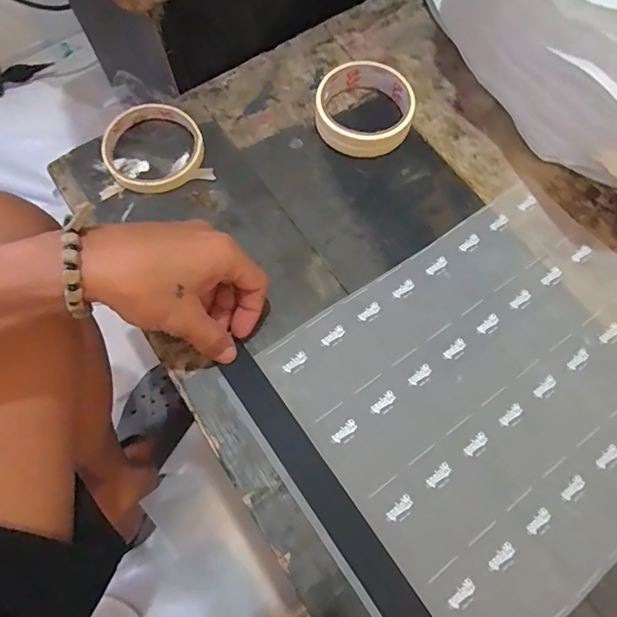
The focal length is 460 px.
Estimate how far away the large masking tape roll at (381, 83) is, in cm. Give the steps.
Opposite edges: (314, 109), (415, 109)
Physical span ≈ 9.1 cm
Span in pixels = 415 - 314 = 101 px
Depth = focal length × physical span / span in pixels = 460 × 9.1 / 101 = 41.4 cm
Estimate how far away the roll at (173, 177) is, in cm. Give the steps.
Opposite edges: (101, 148), (204, 148)
Physical span ≈ 9.1 cm
Span in pixels = 204 - 101 = 103 px
Depth = focal length × physical span / span in pixels = 460 × 9.1 / 103 = 40.6 cm
